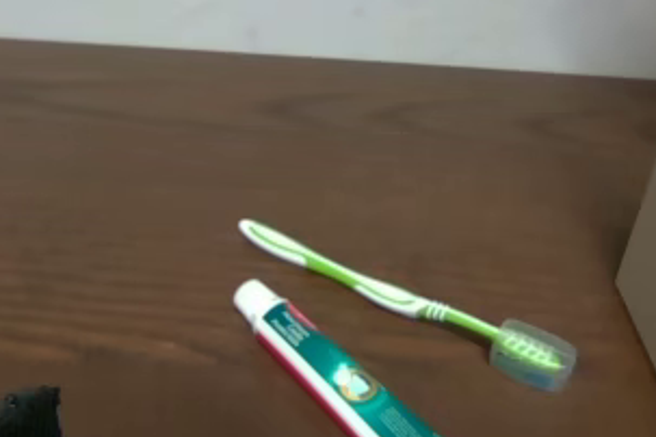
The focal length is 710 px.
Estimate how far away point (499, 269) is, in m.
0.392
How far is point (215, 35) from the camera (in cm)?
59.9
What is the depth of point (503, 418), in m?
0.305
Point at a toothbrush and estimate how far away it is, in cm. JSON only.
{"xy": [533, 353], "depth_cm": 31.7}
